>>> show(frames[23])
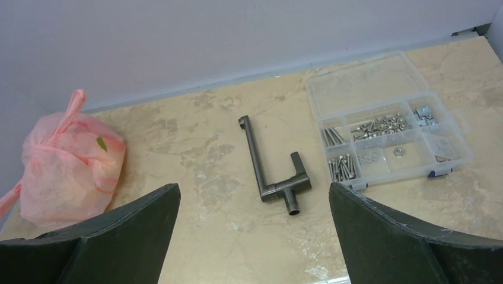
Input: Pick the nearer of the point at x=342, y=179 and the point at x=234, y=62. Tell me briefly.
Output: Should be the point at x=342, y=179.
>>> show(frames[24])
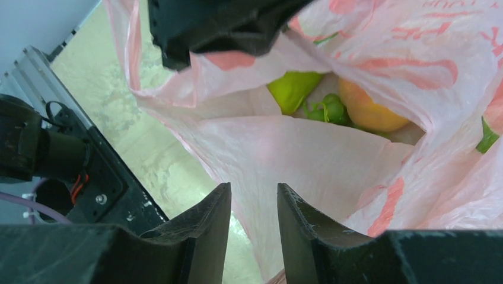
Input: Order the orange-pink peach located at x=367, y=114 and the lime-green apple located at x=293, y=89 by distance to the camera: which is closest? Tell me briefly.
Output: The closer one is the orange-pink peach.
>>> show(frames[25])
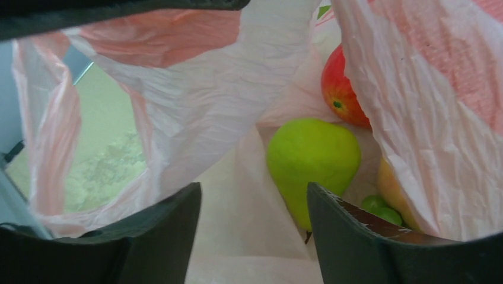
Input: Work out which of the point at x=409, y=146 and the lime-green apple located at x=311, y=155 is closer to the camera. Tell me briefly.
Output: That's the point at x=409, y=146.
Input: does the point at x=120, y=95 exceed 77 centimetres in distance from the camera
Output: No.
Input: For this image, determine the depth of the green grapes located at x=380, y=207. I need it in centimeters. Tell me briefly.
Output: Approximately 20.2 centimetres.
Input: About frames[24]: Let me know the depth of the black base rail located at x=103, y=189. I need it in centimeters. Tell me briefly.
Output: About 34.7 centimetres from the camera.
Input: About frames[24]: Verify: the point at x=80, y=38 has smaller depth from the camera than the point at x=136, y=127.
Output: No.
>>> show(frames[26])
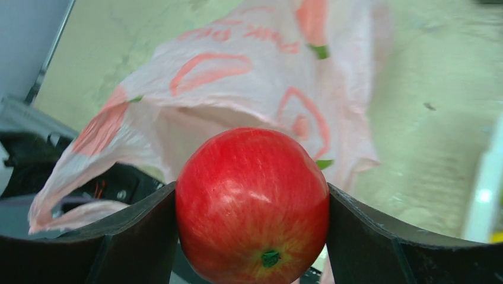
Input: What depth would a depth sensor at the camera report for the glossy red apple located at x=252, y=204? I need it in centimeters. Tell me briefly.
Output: About 9.6 centimetres from the camera.
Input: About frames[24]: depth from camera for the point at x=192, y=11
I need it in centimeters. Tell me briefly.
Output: That's 9.9 centimetres.
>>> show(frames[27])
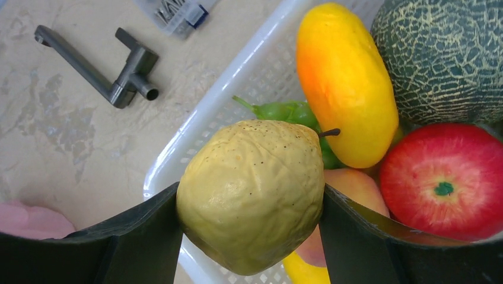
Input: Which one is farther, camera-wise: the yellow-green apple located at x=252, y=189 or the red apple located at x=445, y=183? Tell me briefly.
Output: The red apple, by depth.
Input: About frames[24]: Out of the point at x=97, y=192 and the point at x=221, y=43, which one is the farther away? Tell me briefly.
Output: The point at x=97, y=192 is the more distant one.
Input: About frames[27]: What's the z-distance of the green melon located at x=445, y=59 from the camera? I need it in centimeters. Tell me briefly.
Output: 14.5 centimetres or so.
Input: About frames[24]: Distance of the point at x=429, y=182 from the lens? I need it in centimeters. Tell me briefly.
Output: Maybe 21.7 centimetres.
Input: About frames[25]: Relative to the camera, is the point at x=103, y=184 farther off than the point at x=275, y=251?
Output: Yes.
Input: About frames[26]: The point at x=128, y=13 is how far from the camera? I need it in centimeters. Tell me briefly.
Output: 47.9 centimetres from the camera.
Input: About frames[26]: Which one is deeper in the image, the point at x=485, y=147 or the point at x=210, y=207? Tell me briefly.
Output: The point at x=485, y=147.
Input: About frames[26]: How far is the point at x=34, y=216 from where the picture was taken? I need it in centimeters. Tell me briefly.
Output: About 24.5 centimetres.
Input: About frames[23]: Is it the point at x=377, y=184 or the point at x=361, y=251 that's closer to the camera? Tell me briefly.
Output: That's the point at x=361, y=251.
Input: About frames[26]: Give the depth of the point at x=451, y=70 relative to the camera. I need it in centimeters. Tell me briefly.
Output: Looks like 31.9 centimetres.
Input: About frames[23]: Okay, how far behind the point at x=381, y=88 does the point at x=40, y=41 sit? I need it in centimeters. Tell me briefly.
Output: Around 9.3 centimetres deeper.
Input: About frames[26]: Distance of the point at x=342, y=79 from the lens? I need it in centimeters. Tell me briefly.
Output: The point at x=342, y=79 sits about 24.4 centimetres away.
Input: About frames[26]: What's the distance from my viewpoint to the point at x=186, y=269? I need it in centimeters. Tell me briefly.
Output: Estimated at 38.8 centimetres.
